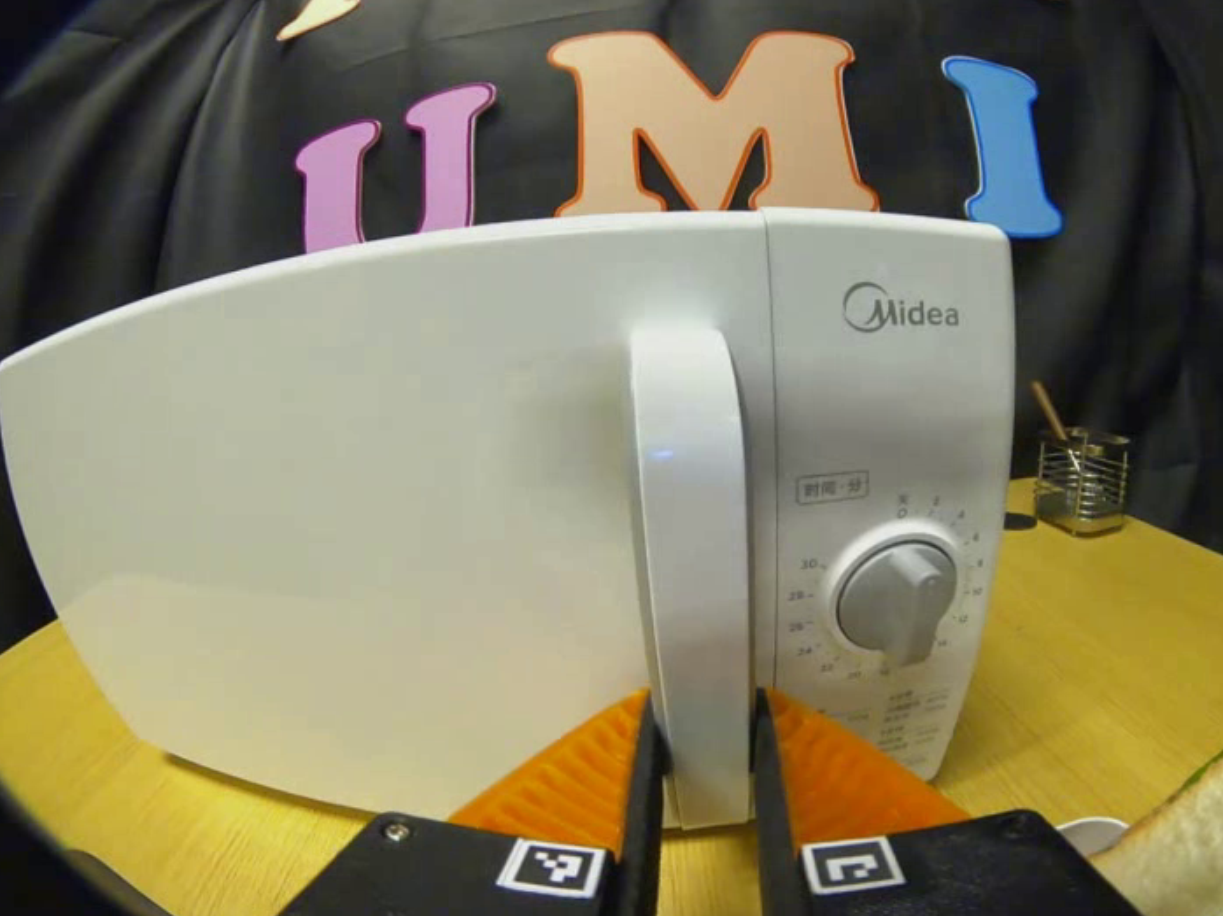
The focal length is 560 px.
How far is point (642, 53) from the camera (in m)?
0.47
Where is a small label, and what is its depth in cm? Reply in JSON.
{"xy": [826, 489], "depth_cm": 13.7}
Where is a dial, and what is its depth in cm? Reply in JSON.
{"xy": [896, 598], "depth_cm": 14.0}
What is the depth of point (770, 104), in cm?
49.3
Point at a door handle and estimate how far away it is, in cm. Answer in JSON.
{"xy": [689, 550], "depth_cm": 10.5}
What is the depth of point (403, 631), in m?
0.14
